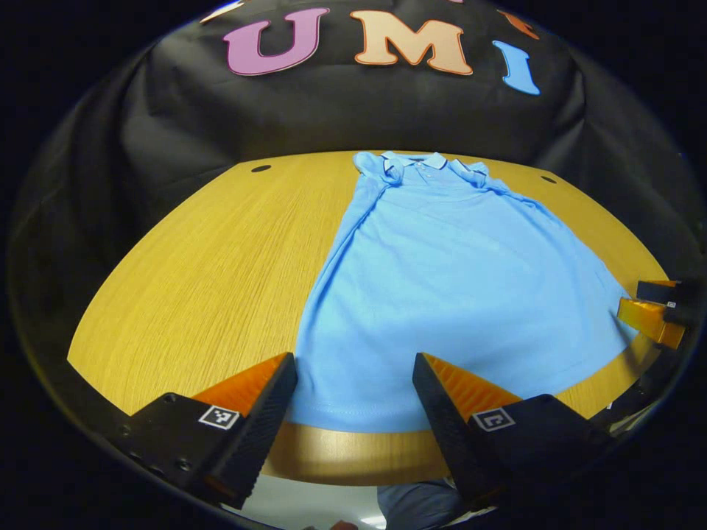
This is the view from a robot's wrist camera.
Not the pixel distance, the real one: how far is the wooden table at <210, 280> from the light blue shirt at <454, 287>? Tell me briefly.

Straight-line distance, the wooden table at <210, 280> to the light blue shirt at <454, 287>: 9.5 in.

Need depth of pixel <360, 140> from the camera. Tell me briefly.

Pixel <360, 140> is at a depth of 22.6 in.

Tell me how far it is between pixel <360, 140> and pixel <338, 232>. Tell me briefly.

The 3D distance between pixel <360, 140> and pixel <338, 232> comes to 18.6 in.

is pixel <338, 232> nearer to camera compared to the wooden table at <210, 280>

Nope.

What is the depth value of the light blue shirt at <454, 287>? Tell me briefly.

From the viewpoint of this photo, the light blue shirt at <454, 287> is 7.7 in away.

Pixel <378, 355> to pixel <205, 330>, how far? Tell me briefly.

The distance separating pixel <378, 355> and pixel <205, 330> is roughly 5.8 in.

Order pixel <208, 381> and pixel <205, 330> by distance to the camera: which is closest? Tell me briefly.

Of pixel <208, 381> and pixel <205, 330>, nearest the camera position is pixel <208, 381>.

